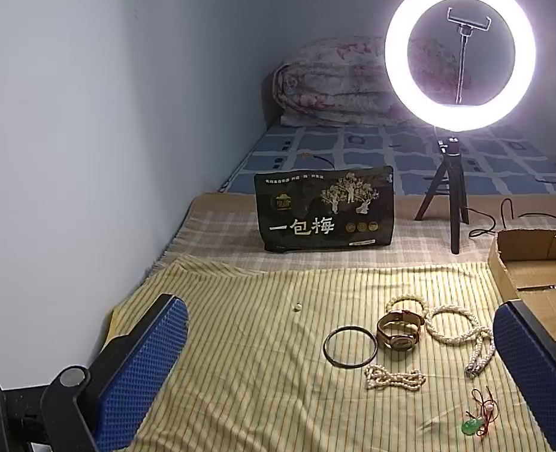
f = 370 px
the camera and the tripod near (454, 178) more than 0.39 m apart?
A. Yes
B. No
A
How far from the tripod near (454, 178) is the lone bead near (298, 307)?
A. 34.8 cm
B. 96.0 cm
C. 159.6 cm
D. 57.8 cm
A
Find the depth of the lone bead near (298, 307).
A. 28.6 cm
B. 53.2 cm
B
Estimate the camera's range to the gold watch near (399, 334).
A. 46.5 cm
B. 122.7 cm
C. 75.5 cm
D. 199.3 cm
A
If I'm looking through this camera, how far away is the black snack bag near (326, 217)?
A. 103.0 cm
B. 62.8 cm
B
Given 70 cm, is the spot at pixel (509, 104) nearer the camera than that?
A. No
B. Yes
B
